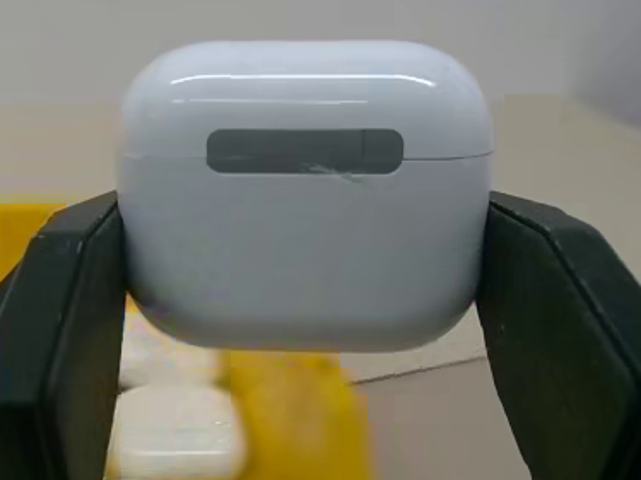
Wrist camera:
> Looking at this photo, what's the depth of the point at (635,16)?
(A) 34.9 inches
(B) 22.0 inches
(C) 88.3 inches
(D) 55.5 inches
A
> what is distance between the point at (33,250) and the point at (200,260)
0.8 inches.
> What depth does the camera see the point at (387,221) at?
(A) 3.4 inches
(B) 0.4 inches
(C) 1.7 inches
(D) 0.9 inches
A
